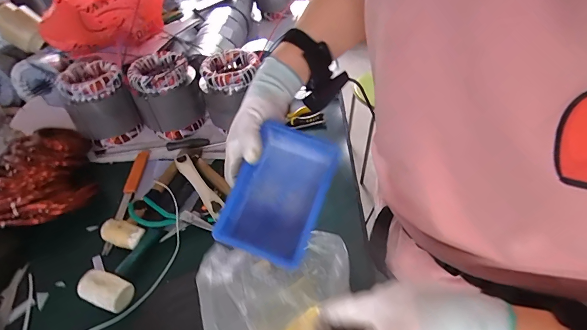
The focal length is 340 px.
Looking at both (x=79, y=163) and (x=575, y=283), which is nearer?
(x=575, y=283)

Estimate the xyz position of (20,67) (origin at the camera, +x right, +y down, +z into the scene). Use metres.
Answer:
(-0.777, -0.278, 0.956)

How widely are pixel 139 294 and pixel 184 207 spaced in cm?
18.5

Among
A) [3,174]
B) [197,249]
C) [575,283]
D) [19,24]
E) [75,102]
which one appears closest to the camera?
[575,283]

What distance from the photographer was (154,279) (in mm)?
592

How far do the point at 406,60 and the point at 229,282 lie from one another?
28.2cm

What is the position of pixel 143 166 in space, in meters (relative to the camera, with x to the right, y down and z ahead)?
(-0.358, 0.003, 0.803)

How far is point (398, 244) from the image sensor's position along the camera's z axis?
457mm

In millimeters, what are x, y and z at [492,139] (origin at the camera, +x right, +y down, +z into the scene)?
(130, -17, 219)

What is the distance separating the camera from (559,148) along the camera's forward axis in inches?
7.34

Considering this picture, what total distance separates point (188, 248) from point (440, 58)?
0.552 meters

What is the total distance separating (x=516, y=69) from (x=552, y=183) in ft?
0.225

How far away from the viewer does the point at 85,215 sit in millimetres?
703

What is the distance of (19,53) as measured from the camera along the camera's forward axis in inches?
42.66

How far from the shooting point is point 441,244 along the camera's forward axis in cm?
34.4

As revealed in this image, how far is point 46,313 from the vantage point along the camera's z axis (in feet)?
1.899

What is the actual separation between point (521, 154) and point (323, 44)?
0.949 ft

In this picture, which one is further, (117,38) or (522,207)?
(117,38)

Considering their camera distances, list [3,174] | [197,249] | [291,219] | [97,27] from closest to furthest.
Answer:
1. [291,219]
2. [197,249]
3. [3,174]
4. [97,27]

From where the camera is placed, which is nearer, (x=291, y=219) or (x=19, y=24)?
(x=291, y=219)

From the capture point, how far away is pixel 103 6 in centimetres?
80.3

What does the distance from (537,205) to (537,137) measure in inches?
1.69

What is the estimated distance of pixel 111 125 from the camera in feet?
2.812
